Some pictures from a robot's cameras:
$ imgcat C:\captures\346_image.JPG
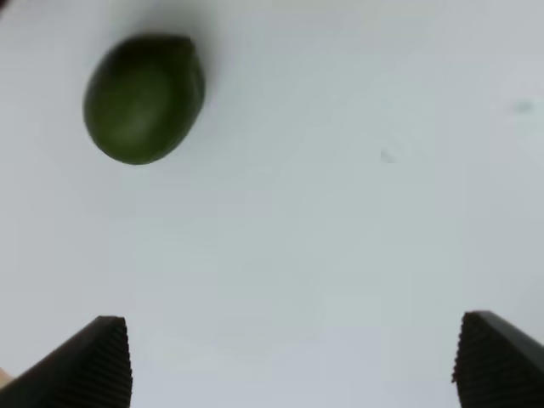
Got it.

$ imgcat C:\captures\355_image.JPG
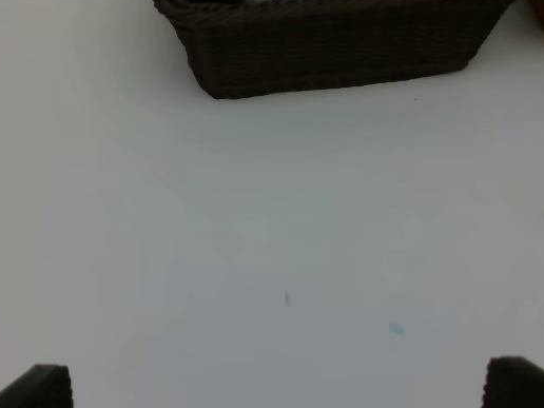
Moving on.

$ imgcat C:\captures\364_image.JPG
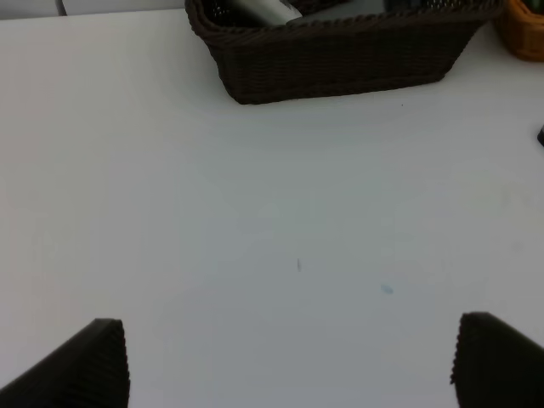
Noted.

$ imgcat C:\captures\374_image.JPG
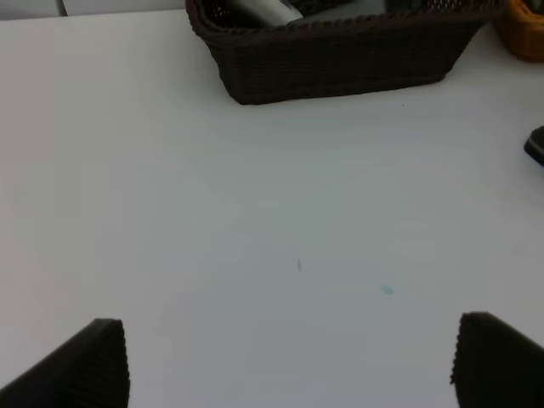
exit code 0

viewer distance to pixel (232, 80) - 509 mm
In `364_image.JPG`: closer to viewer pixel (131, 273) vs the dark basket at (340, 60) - pixel (131, 273)
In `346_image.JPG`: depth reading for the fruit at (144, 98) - 238 mm
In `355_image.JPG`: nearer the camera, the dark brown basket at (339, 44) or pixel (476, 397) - pixel (476, 397)
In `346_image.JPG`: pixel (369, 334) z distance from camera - 356 mm
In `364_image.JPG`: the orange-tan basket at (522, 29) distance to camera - 552 mm
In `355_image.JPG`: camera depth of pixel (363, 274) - 444 mm
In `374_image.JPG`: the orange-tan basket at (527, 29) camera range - 547 mm
